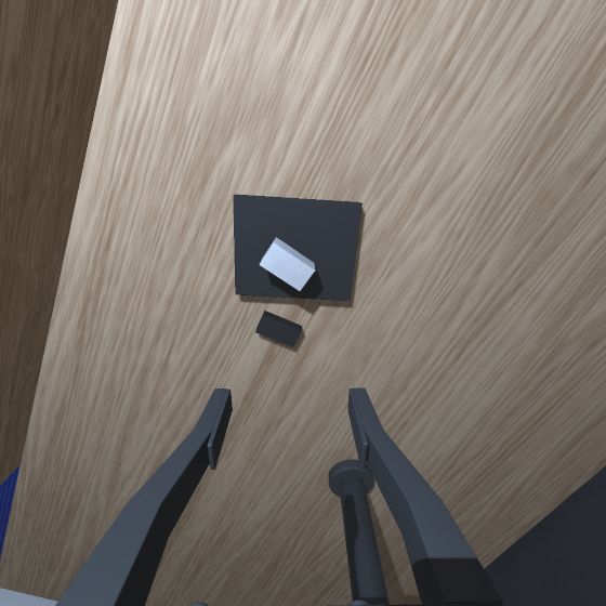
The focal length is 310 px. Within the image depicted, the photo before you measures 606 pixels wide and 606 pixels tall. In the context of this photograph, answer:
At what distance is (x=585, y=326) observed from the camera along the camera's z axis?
508 millimetres

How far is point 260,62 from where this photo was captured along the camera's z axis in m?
0.372

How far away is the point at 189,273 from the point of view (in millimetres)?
470

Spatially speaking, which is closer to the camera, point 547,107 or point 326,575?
point 547,107

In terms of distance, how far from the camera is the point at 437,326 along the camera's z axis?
1.661 ft

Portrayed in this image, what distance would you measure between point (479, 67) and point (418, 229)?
199mm

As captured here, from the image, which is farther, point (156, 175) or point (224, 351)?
point (224, 351)

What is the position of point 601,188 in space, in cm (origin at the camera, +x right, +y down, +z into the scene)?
(41.1, -15.7, 42.8)

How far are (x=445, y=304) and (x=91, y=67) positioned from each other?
0.779m

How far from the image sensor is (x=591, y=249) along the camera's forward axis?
18.11 inches

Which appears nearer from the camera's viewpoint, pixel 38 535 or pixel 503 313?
pixel 503 313

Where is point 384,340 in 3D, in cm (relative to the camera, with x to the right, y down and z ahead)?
(13.6, 6.2, 51.6)

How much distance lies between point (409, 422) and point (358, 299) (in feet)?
0.896

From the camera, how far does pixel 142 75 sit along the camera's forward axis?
14.79 inches

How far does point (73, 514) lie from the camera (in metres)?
0.673

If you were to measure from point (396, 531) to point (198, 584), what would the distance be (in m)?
0.512

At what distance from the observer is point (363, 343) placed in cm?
51.8
